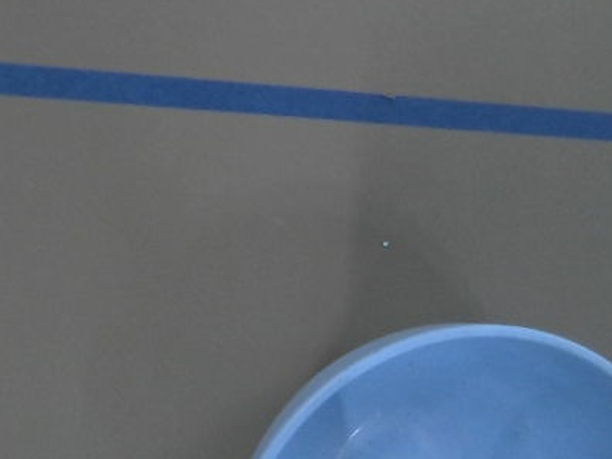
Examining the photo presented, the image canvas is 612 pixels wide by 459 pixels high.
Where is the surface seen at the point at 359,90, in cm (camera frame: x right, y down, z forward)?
(1.7, -4.4, 22.6)

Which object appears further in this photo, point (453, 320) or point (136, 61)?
point (453, 320)

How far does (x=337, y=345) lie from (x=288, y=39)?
0.098m

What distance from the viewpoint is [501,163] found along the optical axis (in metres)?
0.237

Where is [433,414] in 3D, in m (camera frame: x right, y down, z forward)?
(0.038, 0.055, 0.219)

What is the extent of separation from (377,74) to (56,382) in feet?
0.449

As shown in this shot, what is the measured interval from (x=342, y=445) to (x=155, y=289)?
0.073 meters

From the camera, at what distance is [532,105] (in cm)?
23.8

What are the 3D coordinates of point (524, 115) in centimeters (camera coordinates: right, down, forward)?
(7.2, -3.8, 23.8)

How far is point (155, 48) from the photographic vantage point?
0.213m

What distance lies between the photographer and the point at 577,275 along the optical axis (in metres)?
0.246

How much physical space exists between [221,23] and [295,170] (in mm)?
50

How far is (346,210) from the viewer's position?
228 millimetres

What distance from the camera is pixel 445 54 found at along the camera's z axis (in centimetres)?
23.1

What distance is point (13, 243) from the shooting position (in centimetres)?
21.0

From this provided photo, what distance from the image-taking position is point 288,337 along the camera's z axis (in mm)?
228

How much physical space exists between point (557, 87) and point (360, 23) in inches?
2.75

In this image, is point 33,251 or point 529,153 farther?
point 529,153

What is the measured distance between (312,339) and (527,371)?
0.212ft

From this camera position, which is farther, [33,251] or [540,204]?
[540,204]

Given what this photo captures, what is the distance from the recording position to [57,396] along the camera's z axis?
0.709ft
